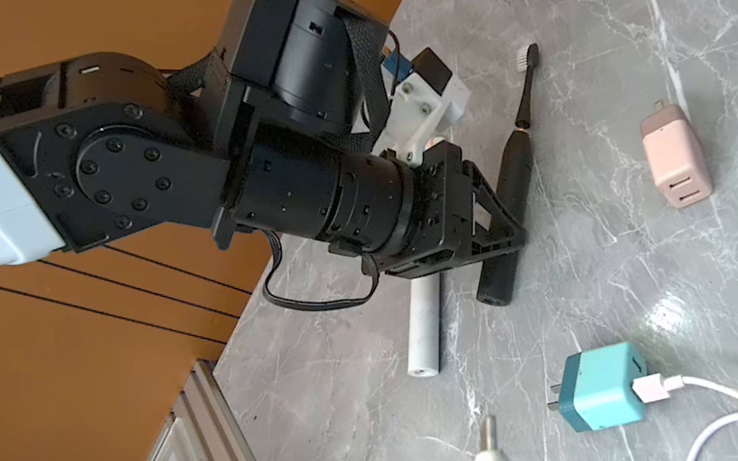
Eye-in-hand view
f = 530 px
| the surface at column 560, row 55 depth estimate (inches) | 18 |
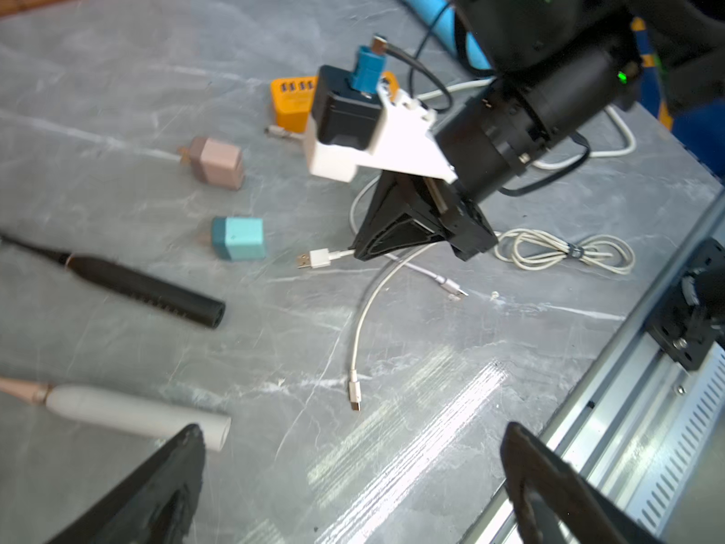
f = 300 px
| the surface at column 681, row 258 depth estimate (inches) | 17 |
